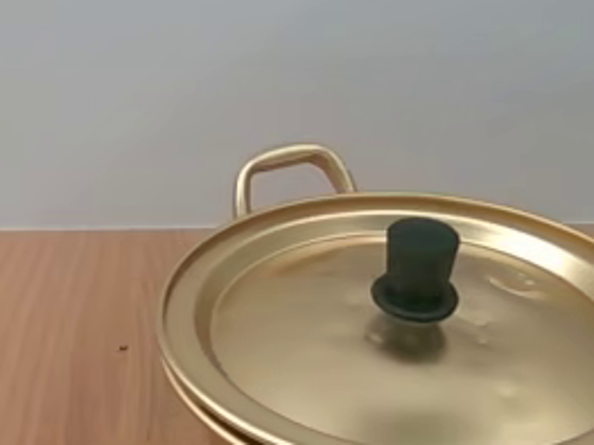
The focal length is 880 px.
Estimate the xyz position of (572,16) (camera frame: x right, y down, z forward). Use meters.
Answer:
(0.137, -0.102, 0.459)

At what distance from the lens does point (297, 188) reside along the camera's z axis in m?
0.490

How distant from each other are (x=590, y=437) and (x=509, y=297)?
2.81 inches

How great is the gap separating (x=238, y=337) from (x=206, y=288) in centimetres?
2.7

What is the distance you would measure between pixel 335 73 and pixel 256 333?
0.717ft

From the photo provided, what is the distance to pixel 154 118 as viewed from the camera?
0.465 meters

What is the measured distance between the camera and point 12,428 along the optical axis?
338mm

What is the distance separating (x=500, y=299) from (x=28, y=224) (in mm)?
290

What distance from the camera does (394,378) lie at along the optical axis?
254 millimetres

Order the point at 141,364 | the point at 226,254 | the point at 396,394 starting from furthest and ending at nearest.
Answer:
the point at 141,364
the point at 226,254
the point at 396,394

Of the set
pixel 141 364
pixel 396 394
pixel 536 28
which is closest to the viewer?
pixel 396 394

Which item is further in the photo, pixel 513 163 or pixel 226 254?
pixel 513 163

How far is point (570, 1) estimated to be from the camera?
45.5cm

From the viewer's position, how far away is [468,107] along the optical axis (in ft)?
1.563

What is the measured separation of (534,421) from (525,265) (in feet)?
0.302

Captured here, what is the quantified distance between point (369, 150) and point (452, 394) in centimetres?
24.9

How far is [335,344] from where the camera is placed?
0.880 ft

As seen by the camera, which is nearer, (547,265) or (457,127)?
(547,265)

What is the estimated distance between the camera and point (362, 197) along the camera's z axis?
0.358 metres

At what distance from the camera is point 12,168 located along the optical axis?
1.542 feet

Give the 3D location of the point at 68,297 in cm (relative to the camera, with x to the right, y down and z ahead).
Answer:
(-11.3, 3.7, 42.6)

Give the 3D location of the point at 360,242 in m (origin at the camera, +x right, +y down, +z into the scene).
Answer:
(0.023, 0.008, 0.332)
